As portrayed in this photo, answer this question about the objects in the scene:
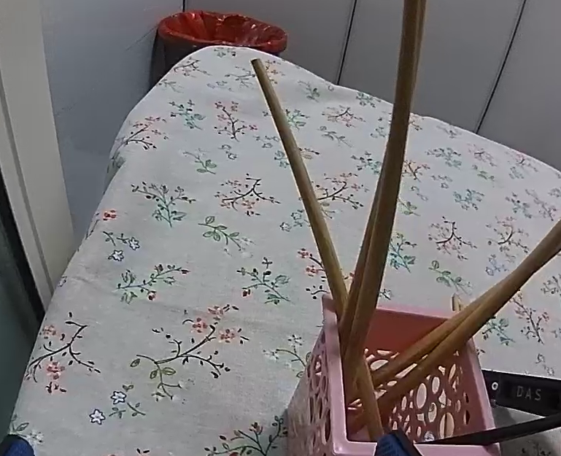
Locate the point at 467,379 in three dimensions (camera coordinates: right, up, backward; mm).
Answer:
(89, -65, -187)

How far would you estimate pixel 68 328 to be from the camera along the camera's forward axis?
0.26 m

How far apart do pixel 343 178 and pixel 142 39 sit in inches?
21.45

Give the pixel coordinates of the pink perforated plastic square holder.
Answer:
(389,414)

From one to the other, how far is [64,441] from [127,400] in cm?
4.5

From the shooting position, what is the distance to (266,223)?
375 mm

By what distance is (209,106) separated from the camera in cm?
47.1

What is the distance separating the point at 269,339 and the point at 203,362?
0.05 metres

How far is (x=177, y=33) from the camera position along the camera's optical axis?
2.822 feet

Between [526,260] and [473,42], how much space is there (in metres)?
1.01

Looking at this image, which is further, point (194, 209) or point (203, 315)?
point (194, 209)

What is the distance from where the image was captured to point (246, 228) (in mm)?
366

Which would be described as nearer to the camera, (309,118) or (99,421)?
(99,421)

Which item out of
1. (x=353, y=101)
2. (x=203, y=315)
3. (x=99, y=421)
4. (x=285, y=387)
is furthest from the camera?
(x=353, y=101)

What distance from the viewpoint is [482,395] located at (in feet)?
0.57

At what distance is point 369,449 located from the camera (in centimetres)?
14.6

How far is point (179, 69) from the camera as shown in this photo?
497 mm

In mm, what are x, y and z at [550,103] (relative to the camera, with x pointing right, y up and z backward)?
(736, 370, -1032)
